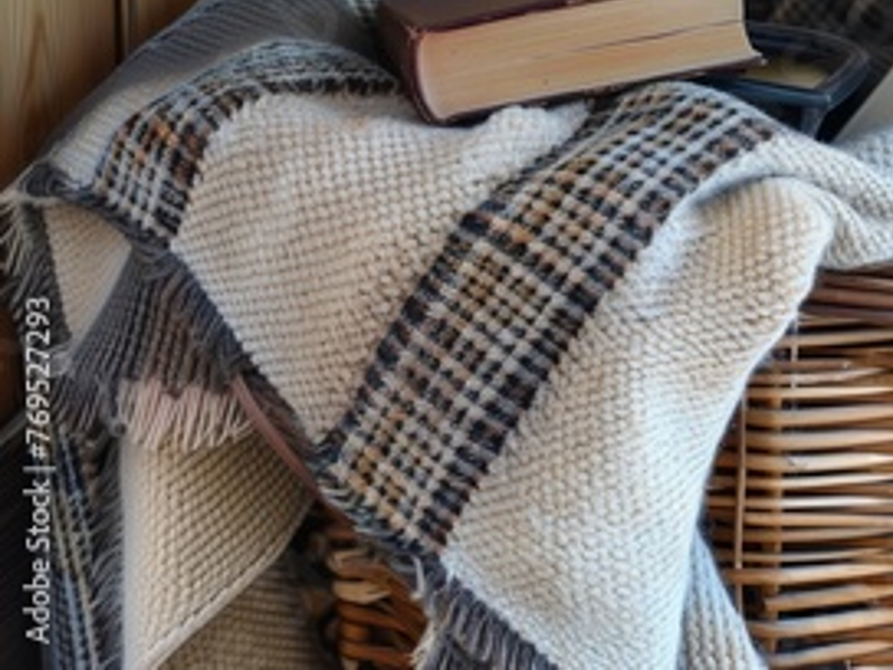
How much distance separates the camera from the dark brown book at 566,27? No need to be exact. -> I'd estimate 5 feet.
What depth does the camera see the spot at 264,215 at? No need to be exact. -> I'd estimate 5 feet.
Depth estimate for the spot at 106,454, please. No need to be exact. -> Depth: 6 feet.
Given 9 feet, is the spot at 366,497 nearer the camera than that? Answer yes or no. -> Yes.
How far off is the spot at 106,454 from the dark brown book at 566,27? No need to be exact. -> Estimated: 1 foot.
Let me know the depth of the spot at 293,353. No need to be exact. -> Somewhere near 5 feet.
